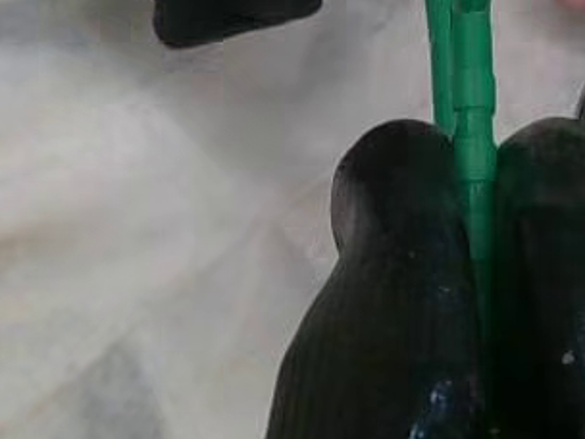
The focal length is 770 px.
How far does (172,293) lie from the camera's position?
775 millimetres

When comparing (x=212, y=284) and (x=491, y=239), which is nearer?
(x=491, y=239)

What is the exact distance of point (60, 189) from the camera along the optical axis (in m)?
0.77

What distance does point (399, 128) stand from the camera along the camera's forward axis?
0.09 metres

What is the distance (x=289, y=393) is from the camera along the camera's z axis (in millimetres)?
72

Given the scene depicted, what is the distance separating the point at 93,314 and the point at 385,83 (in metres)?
0.37

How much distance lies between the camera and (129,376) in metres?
0.76

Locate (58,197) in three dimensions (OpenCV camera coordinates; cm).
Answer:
(-21.8, -2.3, 76.7)

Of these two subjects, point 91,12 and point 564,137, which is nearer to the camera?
point 564,137

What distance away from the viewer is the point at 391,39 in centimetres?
81.4

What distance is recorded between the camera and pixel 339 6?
820 millimetres

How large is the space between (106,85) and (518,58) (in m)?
0.43

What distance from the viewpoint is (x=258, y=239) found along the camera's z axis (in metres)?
0.79

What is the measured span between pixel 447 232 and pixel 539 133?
0.02 m

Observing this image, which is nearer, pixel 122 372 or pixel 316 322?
pixel 316 322

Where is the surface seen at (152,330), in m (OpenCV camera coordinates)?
(-0.129, 0.103, 0.770)

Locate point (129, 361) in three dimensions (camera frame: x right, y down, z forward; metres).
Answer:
(-0.149, 0.130, 0.765)

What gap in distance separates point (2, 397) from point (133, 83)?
1.014 feet

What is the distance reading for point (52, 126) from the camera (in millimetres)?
775

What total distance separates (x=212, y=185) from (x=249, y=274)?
9.5 cm

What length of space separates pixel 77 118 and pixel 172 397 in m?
0.28
